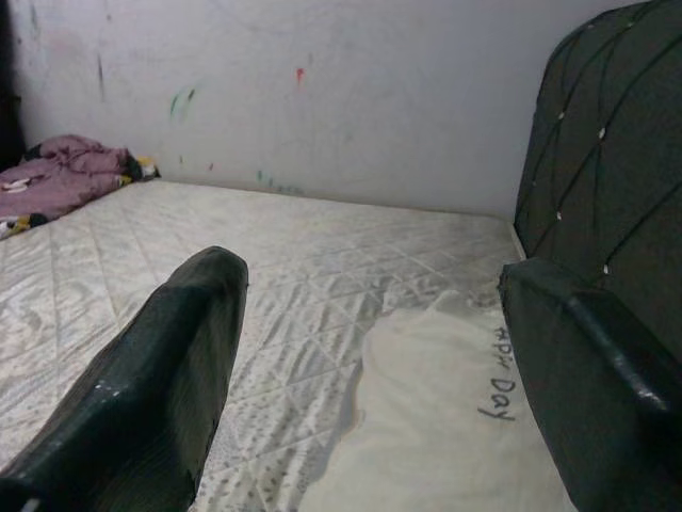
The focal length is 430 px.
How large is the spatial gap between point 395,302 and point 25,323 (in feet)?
2.270

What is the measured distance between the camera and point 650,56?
0.600 meters

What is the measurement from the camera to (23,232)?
3.740 ft

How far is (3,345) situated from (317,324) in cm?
52.6

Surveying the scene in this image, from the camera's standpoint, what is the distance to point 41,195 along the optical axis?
1.302m

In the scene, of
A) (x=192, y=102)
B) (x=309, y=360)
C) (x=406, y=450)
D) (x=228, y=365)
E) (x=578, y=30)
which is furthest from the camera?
(x=192, y=102)

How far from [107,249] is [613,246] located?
1.067 meters

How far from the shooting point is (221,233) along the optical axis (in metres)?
1.177

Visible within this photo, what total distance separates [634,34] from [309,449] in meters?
0.775

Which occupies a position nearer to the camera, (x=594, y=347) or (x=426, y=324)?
(x=594, y=347)

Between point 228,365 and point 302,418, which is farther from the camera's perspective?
point 302,418

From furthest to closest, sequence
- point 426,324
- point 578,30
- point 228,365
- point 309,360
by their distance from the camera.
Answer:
point 578,30 > point 309,360 > point 426,324 > point 228,365

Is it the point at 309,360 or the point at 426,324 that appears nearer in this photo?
the point at 426,324

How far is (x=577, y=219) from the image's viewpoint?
770mm

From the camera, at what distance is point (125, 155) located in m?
1.513

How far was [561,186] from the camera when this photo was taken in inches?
34.78

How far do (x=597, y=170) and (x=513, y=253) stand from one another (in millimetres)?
431

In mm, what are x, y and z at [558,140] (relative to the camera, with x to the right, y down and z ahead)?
(470, -244, 941)

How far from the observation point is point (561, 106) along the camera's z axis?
953 mm

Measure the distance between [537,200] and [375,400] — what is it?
78.7cm

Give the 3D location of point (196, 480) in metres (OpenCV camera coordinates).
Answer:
(-0.026, 0.040, 0.076)

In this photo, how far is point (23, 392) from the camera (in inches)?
24.65

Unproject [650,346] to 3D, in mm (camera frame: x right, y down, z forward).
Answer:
(46, 14, 65)
